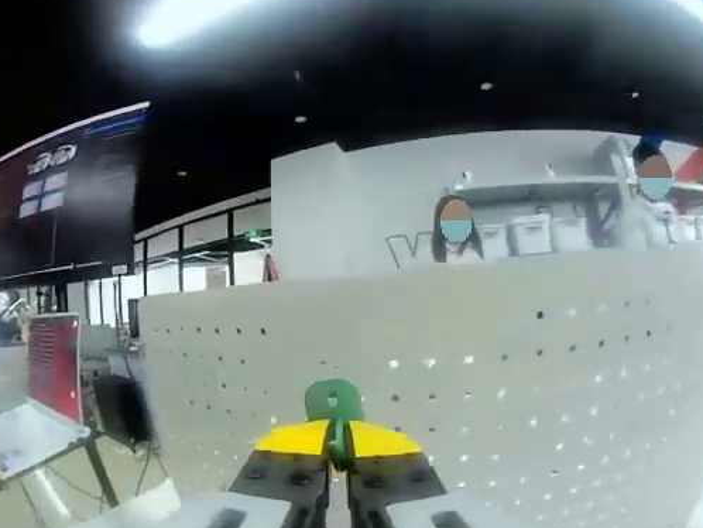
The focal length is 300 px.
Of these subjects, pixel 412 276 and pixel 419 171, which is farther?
pixel 419 171

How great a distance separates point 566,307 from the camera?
0.524ft

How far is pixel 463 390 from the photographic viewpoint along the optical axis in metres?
0.176

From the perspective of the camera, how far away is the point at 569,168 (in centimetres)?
221.3

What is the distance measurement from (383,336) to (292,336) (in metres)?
0.068

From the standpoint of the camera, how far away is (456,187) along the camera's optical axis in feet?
6.516

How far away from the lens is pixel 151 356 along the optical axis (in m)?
0.270

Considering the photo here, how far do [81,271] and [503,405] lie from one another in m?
0.621

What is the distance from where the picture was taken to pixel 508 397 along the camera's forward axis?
0.166m

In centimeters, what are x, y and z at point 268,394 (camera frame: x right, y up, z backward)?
(-6.6, -10.6, -21.9)

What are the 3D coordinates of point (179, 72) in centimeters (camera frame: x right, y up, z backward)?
(-119.7, 141.2, -156.0)

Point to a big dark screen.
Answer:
(62, 211)

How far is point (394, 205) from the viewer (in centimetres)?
272.1

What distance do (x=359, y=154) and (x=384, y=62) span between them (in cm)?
114.8

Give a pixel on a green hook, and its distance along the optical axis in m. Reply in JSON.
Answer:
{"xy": [335, 401], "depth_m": 0.117}

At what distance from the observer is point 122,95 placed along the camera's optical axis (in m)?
1.534

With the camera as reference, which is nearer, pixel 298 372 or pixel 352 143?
pixel 298 372

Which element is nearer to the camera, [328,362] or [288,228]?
[328,362]

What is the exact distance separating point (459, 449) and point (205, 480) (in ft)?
0.899
